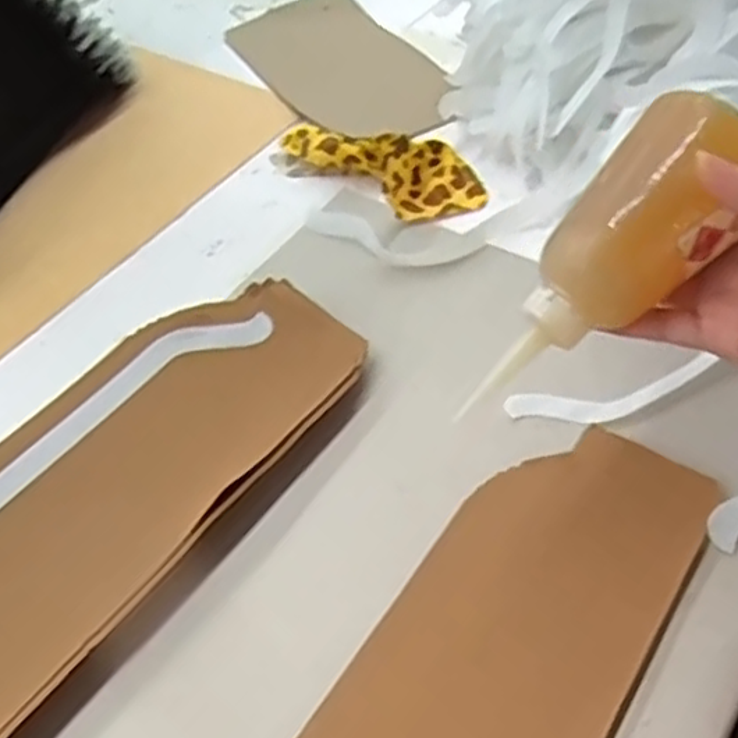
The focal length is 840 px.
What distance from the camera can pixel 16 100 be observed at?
0.63 metres

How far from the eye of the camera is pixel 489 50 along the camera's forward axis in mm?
599

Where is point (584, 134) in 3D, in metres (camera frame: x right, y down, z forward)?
(0.150, -0.163, 0.586)

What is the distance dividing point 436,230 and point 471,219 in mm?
26

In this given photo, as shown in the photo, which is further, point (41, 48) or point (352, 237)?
point (41, 48)

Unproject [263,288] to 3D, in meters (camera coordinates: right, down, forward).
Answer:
(-0.063, -0.048, 0.506)

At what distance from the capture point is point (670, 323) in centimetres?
38.2

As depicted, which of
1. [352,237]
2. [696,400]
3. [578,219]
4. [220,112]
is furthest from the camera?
[220,112]

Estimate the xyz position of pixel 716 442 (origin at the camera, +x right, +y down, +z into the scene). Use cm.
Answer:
(18.5, 3.9, 44.7)

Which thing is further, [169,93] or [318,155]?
[169,93]

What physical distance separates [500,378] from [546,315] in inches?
1.36

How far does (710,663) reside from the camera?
1.207ft

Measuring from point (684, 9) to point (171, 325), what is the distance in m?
0.36

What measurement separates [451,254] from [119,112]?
33.4 cm

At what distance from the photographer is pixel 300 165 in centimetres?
63.4

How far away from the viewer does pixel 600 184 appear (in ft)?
1.19

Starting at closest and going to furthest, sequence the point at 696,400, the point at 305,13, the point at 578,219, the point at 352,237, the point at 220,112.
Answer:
the point at 578,219, the point at 696,400, the point at 352,237, the point at 220,112, the point at 305,13

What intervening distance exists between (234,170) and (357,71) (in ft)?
0.63

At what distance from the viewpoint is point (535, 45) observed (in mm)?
568

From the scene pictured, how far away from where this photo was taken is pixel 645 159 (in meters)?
0.35

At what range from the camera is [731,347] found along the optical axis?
36.9cm

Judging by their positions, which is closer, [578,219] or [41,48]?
[578,219]

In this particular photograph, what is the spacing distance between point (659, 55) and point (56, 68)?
1.472 ft
